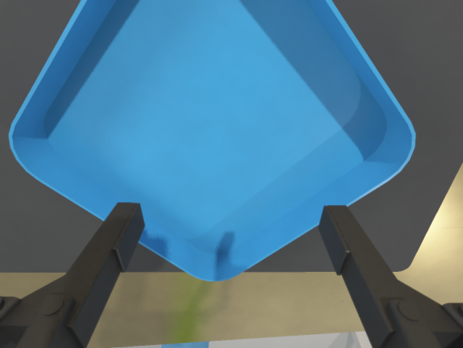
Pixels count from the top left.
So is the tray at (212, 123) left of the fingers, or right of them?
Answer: left
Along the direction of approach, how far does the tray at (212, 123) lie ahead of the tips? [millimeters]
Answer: 114 mm
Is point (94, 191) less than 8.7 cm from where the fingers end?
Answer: no
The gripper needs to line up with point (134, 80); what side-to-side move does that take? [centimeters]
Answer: 7.3 cm left
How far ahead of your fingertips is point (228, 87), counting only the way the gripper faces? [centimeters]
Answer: 11.4 cm
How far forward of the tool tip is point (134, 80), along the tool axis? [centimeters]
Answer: 11.5 cm
